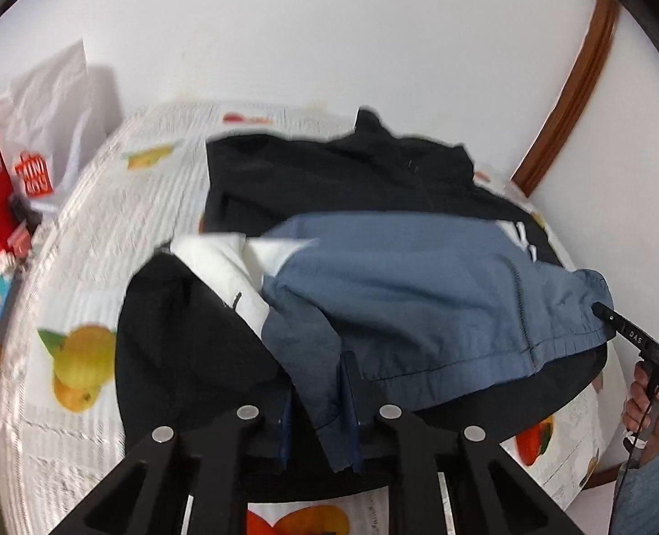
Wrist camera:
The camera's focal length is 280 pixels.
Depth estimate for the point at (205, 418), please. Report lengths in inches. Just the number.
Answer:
4.2
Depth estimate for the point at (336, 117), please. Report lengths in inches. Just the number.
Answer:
18.2
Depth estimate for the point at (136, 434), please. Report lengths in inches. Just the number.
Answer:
3.6
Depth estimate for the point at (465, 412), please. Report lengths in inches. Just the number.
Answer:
6.2
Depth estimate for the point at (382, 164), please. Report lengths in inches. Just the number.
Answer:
13.5
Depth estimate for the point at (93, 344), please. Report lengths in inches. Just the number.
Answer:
5.0
